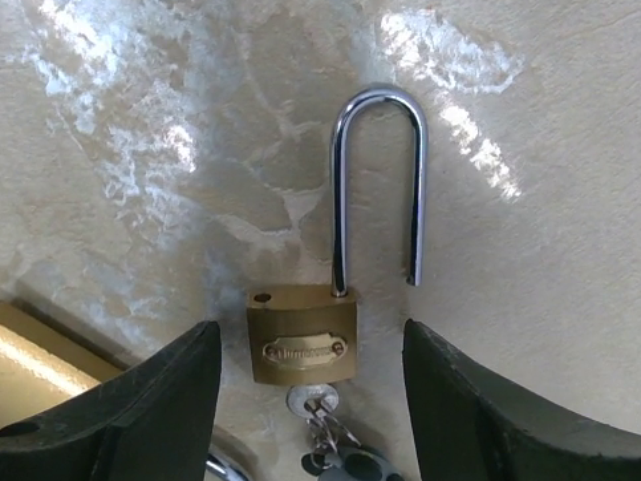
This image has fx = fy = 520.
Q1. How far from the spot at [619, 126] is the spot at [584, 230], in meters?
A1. 0.028 m

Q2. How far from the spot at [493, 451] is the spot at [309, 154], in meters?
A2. 0.084 m

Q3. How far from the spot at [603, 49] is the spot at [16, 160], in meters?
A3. 0.147 m

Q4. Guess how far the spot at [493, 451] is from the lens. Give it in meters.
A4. 0.072 m

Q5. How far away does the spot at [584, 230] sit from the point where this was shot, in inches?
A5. 5.6 in

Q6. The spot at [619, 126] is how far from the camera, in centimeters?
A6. 13.2 cm

